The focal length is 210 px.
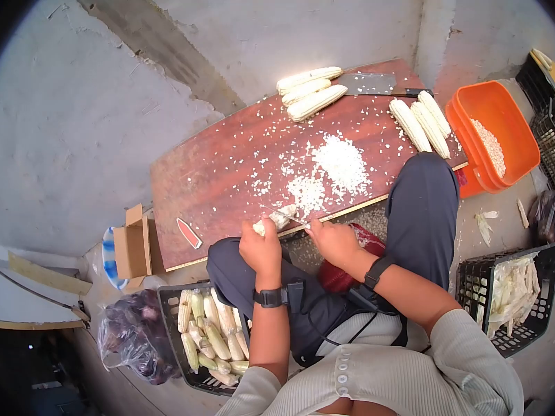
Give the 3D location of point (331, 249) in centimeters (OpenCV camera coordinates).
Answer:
(10.1, 7.8, 38.5)

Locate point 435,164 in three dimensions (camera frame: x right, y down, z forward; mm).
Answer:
(304, -86, 322)

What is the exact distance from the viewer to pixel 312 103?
505 mm

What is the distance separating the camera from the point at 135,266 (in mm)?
801

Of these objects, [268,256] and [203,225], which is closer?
[268,256]

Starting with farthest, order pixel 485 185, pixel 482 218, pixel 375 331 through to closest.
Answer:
pixel 482 218, pixel 485 185, pixel 375 331

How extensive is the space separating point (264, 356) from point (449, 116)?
29.92 inches

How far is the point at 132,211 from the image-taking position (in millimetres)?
848

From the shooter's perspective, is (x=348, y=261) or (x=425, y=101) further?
(x=425, y=101)

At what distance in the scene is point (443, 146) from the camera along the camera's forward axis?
400 mm

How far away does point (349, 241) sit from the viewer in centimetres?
37.9

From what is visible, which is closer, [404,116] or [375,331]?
[375,331]

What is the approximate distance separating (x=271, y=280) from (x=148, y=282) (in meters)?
0.984

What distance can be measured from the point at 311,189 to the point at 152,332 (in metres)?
0.897

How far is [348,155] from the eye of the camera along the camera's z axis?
50.0 centimetres

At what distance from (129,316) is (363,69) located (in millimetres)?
1335

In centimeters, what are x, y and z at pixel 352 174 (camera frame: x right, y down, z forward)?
(18.1, -8.3, 49.0)

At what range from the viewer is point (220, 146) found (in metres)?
0.605

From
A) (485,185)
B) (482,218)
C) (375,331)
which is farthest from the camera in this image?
(482,218)

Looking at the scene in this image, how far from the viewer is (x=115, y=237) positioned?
812 mm

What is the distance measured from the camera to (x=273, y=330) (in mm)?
357

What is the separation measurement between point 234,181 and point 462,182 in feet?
2.340

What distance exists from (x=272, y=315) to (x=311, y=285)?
6.00 inches
